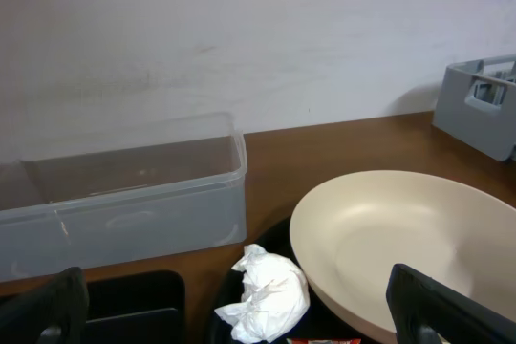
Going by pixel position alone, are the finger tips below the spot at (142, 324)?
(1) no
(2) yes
1
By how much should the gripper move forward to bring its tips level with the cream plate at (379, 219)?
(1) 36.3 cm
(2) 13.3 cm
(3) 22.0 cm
3
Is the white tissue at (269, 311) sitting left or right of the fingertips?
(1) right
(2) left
1
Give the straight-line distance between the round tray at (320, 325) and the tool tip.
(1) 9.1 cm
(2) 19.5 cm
2
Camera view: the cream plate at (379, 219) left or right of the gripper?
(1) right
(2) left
1
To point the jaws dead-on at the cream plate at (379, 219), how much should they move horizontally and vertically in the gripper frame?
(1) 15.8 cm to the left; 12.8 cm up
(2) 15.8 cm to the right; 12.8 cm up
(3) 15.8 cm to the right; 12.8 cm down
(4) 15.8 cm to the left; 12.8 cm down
3
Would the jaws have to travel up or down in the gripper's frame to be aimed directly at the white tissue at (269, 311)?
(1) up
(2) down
2
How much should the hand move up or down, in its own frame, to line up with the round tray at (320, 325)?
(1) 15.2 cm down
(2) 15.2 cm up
1
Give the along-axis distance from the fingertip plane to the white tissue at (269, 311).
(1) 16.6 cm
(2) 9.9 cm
2
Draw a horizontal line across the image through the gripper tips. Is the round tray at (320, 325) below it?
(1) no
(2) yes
2
